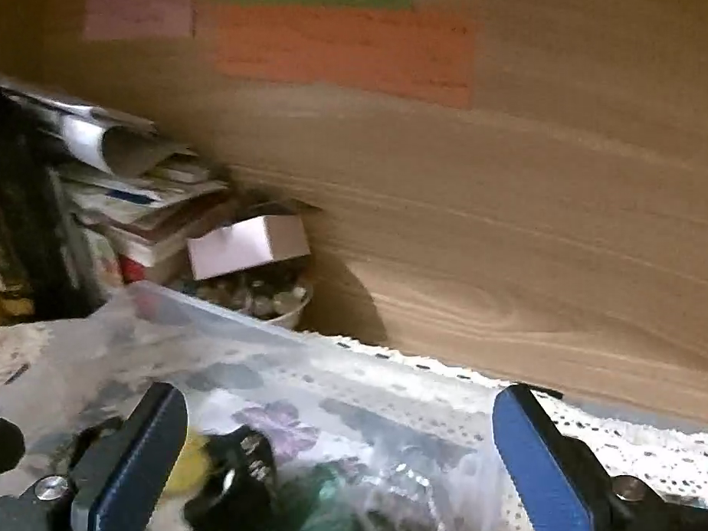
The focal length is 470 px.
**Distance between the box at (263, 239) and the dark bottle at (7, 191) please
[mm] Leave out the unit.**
196

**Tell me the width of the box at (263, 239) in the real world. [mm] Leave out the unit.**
34

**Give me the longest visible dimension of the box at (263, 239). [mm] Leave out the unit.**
92

